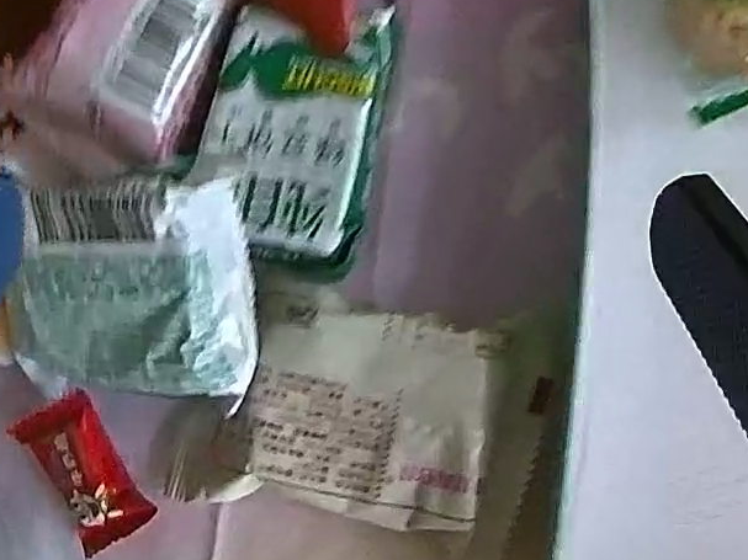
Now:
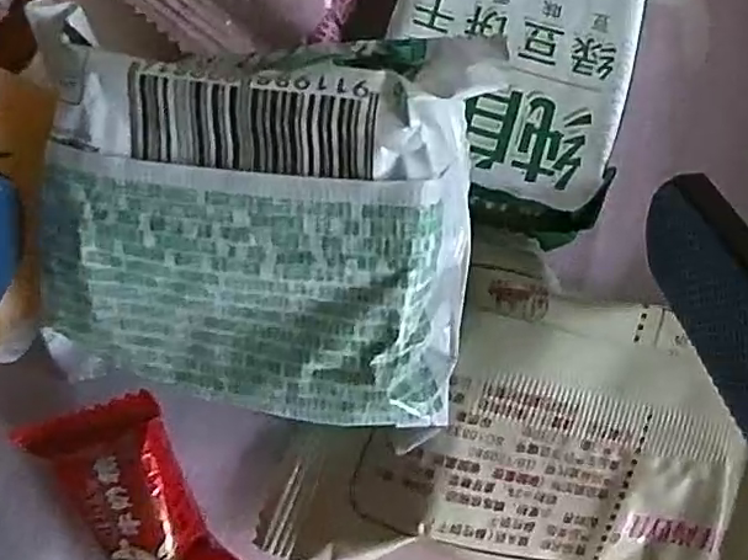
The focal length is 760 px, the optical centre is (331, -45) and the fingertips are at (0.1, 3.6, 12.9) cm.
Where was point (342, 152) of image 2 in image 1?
[138, 227]
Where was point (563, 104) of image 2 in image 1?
[310, 183]
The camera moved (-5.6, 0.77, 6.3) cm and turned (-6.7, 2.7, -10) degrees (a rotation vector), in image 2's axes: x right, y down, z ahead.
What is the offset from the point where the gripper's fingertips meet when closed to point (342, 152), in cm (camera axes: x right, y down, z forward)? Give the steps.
Same point in image 1: (138, 227)
Lens distortion: too large to triangulate
Depth by eye: about 8.7 cm
Right of the camera = (x - centre x) * depth / focal length = (342 - 331) * 8.7 / 760 = 0.1 cm
Down from the camera = (y - centre y) * depth / focal length = (152 - (-45)) * 8.7 / 760 = 2.3 cm
Offset = (right, down, depth) - fingertips = (0.1, 2.3, 8.7) - (0.1, 3.6, 12.9) = (0.0, -1.3, -4.2) cm
Between the fingers? no
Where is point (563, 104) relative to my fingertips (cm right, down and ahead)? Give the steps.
Same point in image 1: (310, 183)
Lens distortion: small
Without the rotation = (310, 183) rotated by (6.7, -2.7, 10) degrees = (245, 80)
Disparity in x = 245 - 563 = -318 px
Pixels from centre = 245 - 331 = -86 px
Depth = (focal length * move right - pixels from centre * move ahead) / disparity = (760 * (-5.6) - (-86) * 6.3) / (-318) = (-4256 - (-541.8)) / (-318) = -3714.2 / (-318) = 11.7 cm
Right of the camera: about 3.7 cm
Down from the camera: about 2.4 cm
Offset = (right, down, depth) - fingertips = (3.7, 2.4, 11.7) - (0.1, 3.6, 12.9) = (3.6, -1.2, -1.2) cm
Between the fingers? maybe
